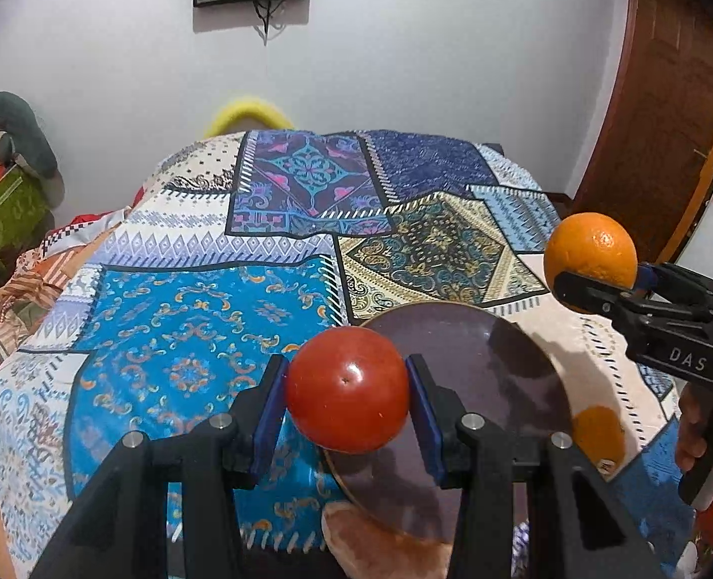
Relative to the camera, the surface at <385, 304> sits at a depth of 0.292 meters.
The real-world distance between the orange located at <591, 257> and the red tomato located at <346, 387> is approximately 0.145 meters.
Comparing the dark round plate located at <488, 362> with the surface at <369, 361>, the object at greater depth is the dark round plate located at <488, 362>.
